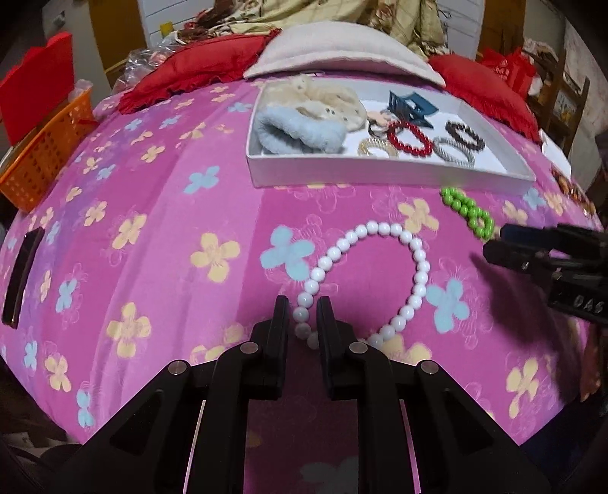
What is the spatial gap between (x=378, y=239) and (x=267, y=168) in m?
0.100

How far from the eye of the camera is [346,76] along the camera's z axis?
37.7cm

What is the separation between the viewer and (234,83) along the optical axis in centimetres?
37.2

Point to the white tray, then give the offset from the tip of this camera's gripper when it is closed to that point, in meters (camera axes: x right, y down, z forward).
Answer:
[380,173], offset (0.066, -0.097, 0.049)

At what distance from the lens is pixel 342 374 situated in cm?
6.9

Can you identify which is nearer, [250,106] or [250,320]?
[250,320]

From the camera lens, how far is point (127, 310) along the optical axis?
0.133 meters

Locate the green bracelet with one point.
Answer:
(469,213)

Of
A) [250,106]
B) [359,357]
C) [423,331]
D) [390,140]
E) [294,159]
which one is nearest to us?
[359,357]

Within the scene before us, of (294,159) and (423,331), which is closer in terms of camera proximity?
(423,331)

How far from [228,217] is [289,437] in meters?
0.157

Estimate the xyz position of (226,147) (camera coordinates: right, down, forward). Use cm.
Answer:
(-8.1, -11.1, 23.1)

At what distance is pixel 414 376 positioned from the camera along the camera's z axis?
6.5cm

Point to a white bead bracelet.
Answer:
(384,274)

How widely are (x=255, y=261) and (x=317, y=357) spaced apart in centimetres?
7.4

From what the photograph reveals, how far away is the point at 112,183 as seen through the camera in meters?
0.218

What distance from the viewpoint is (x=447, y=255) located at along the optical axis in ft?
0.502

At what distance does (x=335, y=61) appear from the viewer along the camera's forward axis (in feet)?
1.146

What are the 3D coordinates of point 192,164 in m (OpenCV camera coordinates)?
(-0.116, -0.090, 0.219)

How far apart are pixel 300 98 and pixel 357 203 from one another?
15.7 cm
